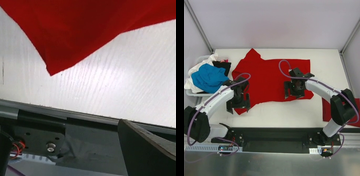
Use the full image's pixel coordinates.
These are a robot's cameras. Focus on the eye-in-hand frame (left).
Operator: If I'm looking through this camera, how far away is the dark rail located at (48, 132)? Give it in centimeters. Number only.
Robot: 27.6
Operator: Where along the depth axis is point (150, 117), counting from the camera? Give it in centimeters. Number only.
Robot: 26.3
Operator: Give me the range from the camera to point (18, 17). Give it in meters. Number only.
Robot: 0.163
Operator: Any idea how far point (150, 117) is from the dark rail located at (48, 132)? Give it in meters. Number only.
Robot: 0.134
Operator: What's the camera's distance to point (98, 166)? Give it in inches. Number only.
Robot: 13.9
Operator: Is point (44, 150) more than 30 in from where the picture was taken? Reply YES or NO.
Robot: NO
